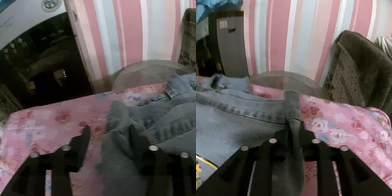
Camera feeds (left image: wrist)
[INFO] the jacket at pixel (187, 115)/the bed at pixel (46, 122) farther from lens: the bed
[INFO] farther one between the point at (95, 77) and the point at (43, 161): the point at (95, 77)
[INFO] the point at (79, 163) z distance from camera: 7 cm
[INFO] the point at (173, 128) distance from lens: 9 cm
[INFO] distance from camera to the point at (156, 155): 6 cm
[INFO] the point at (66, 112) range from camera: 20 cm
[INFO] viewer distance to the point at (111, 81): 75 cm
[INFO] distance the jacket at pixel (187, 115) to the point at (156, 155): 8 cm
